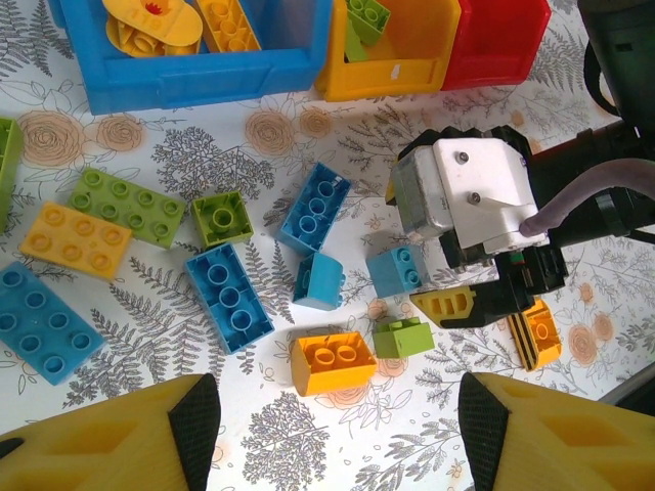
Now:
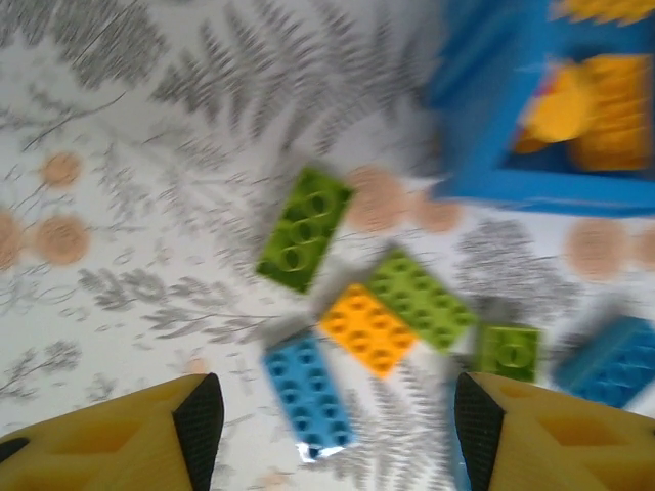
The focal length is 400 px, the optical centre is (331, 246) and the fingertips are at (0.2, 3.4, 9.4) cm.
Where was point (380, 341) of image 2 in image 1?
[93, 247]
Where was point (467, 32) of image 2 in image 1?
out of view
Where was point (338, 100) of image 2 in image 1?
out of view
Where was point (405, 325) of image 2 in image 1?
[114, 226]
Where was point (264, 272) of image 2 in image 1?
out of view
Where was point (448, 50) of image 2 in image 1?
out of view
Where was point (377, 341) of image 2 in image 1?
[89, 247]
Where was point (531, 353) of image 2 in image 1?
[241, 214]
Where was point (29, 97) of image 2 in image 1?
out of view
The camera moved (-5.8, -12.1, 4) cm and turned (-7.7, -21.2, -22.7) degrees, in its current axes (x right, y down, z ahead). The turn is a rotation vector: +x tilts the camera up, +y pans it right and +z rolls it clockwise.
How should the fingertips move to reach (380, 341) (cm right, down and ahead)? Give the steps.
Match in image 1: (93, 247)
Lens distortion: small
With the camera's turn undone = (93, 247) rotated by (7.7, 21.2, 22.7) degrees = (283, 142)
Disparity in y = 142 - 341 = -199 px
Pixels from centre = 142 - 246 = -104 px
Depth = (focal length × move down - pixels from centre × move ahead) / disparity = (400 × (-12.1) - (-104) × 4) / (-199) = (-4840 - (-416)) / (-199) = -4424 / (-199) = 22.2 cm
Right of the camera = (x - centre x) × depth / focal length = (380 - 331) × 22.2 / 400 = 2.7 cm
Down from the camera = (y - centre y) × depth / focal length = (341 - 246) × 22.2 / 400 = 5.3 cm
Offset = (right, down, depth) - fingertips = (2.7, 5.3, 22.2) - (0.2, 3.4, 9.4) = (2.5, 1.9, 12.8) cm
Between the fingers? no
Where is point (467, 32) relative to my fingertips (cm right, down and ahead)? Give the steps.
Match in image 1: out of view, so can't triangulate
Estimated depth ≈ 17.6 cm
Right of the camera = (x - centre x) × depth / focal length = (467 - 331) × 17.6 / 400 = 6.0 cm
Down from the camera = (y - centre y) × depth / focal length = (32 - 246) × 17.6 / 400 = -9.4 cm
Offset = (right, down, depth) - fingertips = (6.0, -9.4, 17.6) - (0.2, 3.4, 9.4) = (5.8, -12.8, 8.2) cm
Between the fingers? no
